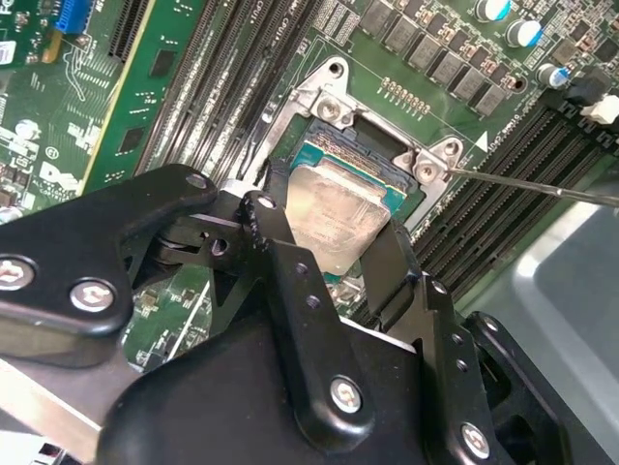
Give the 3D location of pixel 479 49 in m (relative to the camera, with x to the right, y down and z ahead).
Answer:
(0.062, -0.065, 0.136)

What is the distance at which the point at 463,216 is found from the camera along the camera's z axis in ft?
0.552

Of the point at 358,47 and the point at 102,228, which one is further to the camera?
the point at 358,47

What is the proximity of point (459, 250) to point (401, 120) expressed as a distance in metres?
0.067

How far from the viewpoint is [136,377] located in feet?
0.200

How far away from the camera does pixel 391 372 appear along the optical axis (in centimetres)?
8.1

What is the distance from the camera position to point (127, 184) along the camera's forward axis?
9.0 centimetres

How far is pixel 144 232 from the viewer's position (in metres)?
0.084

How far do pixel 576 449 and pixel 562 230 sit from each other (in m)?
0.115

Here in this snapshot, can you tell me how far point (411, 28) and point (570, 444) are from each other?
12.3 centimetres

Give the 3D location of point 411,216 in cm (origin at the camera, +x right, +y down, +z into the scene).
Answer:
(4.5, -0.6, 16.8)

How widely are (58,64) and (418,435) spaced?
165mm

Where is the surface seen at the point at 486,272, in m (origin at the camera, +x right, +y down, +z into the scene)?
(0.085, 0.020, 0.183)

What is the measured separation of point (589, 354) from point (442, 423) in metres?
0.102

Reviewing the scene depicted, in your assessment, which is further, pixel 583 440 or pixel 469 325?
pixel 469 325

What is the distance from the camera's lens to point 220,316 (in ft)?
0.331

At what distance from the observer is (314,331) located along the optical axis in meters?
0.071

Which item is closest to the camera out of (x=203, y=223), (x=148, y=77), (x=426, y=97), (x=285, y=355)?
(x=285, y=355)

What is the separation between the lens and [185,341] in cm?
20.7

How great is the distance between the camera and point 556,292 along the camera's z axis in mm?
159

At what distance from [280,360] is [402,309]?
0.060m

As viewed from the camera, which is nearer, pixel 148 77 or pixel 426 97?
pixel 148 77

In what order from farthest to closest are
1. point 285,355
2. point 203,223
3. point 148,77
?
1. point 148,77
2. point 203,223
3. point 285,355
